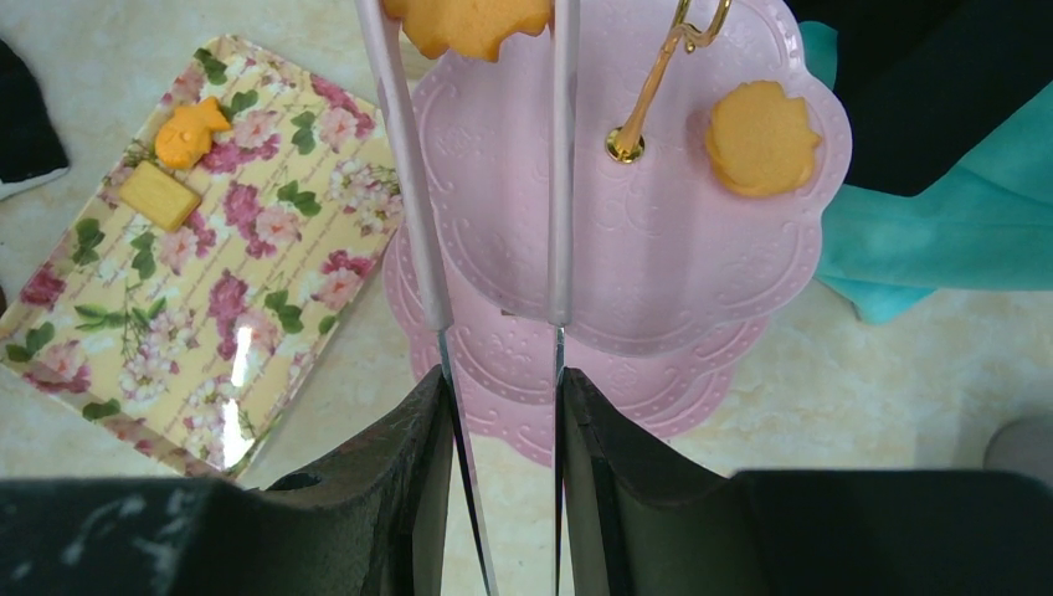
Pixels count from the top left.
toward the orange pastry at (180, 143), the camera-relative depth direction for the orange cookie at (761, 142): farther
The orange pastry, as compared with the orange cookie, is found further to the left in the image.
